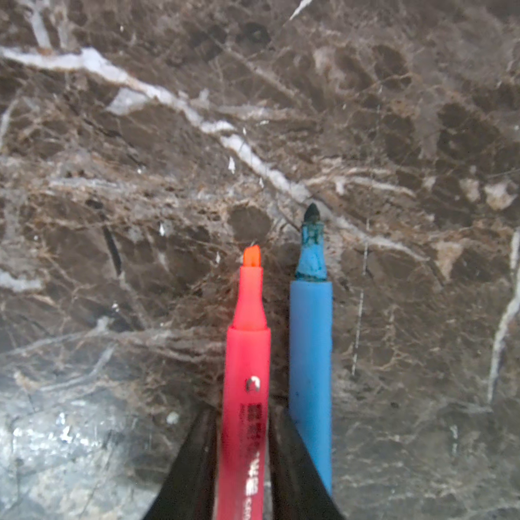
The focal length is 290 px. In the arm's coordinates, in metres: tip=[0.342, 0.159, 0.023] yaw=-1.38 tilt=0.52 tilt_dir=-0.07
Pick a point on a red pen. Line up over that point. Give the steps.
Red pen: pixel (245, 359)
Spot straight below the gripper: (243, 424)
Error right in the picture ≈ 0.000 m
Error up in the picture ≈ 0.021 m
Picture right, in the arm's axes = (cos(yaw), sin(yaw)) = (cos(-1.38), sin(-1.38)) = (0.190, -0.982)
Picture up, in the arm's axes = (-sin(yaw), cos(yaw)) = (0.982, 0.190)
Move = error right × picture right + error up × picture up = 0.000 × (0.190, -0.982) + 0.021 × (0.982, 0.190) = (0.021, 0.004) m
Target = tip + move = (0.342, 0.159) + (0.021, 0.004) = (0.363, 0.163) m
Distance to move = √(0.021² + 0.004²) = 0.021 m
Lined up already (within 0.02 m)? 0.021 ≥ 0.02, so no
